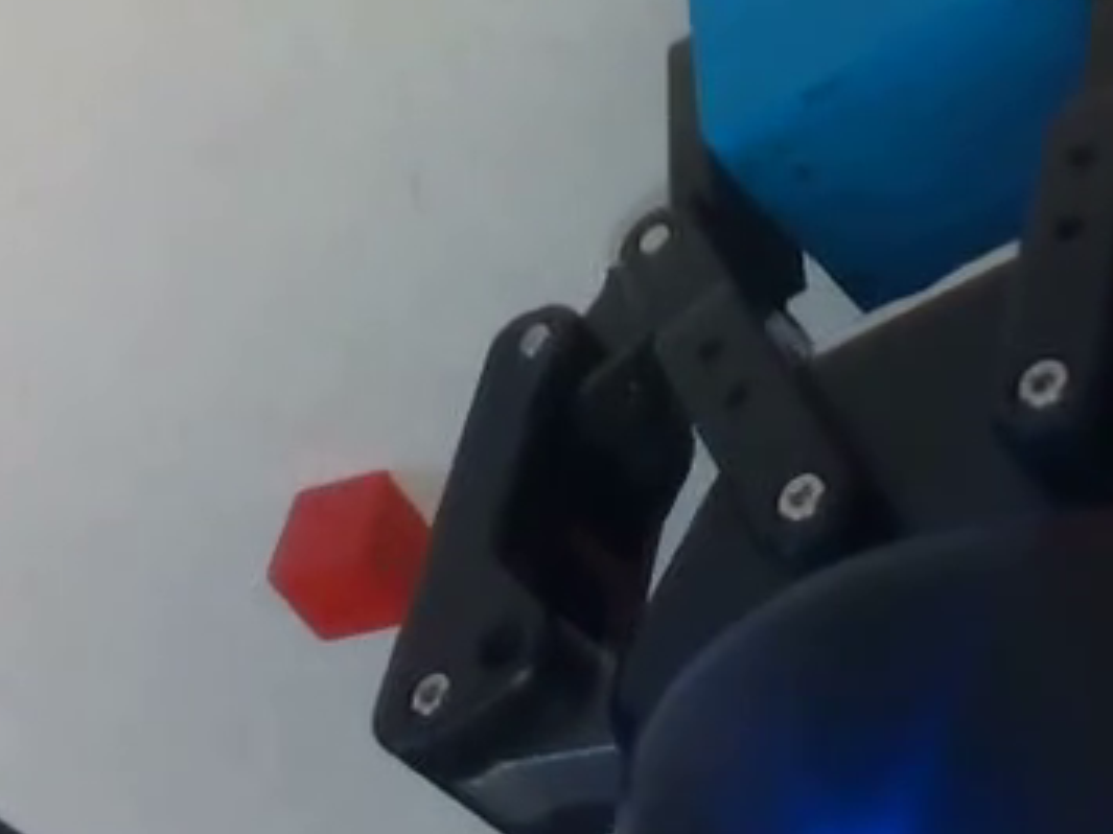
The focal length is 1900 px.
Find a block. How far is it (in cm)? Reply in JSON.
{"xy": [349, 547], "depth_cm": 48.7}
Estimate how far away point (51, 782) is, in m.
0.618
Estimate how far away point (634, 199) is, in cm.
43.2
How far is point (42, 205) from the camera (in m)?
0.458
